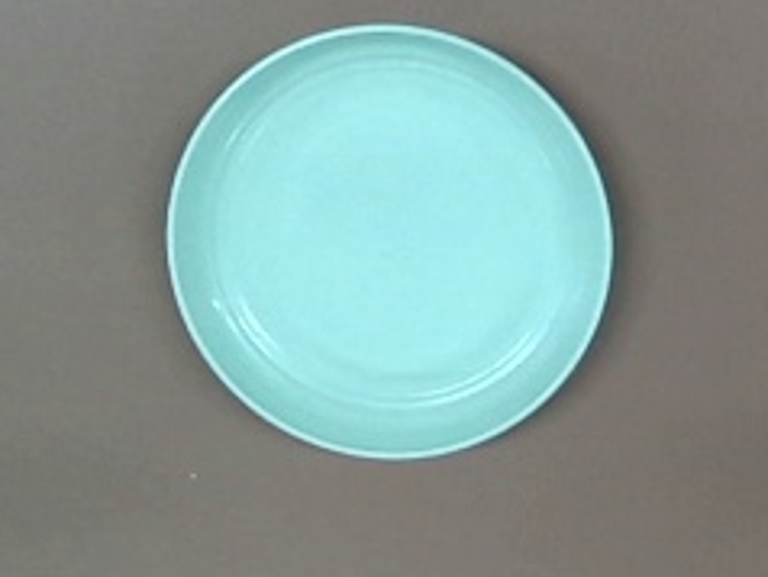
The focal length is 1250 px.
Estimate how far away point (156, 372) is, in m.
0.598
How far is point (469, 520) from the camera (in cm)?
61.0
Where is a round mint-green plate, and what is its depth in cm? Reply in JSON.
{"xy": [388, 204], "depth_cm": 57.3}
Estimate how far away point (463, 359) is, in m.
0.586
